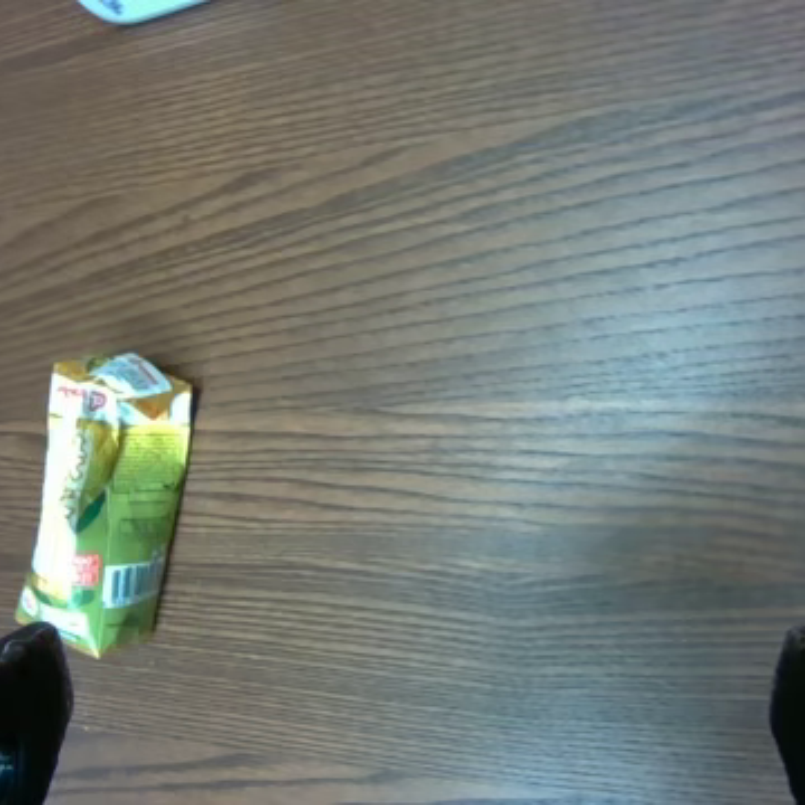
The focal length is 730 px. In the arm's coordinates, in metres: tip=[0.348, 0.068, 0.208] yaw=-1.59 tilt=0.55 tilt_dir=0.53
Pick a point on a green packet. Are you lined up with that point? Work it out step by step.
Green packet: at (119, 405)
Going straight down, the gripper lands at: (578, 501)
Offset right in the picture ≈ -0.204 m
Offset up in the picture ≈ 0.039 m
Picture right, in the arm's axes = (cos(yaw), sin(yaw)) = (cos(-1.59), sin(-1.59)) = (-0.019, -1.000)
Picture up, in the arm's axes = (-sin(yaw), cos(yaw)) = (1.000, -0.019)
Move = offset right × picture right + offset up × picture up = -0.204 × (-0.019, -1.000) + 0.039 × (1.000, -0.019) = (0.043, 0.203) m
Target = tip + move = (0.348, 0.068) + (0.043, 0.203) = (0.391, 0.271) m
Distance to move = √(0.043² + 0.203²) = 0.208 m
Lined up (within 0.02 m)? 0.208 ≥ 0.02, so no
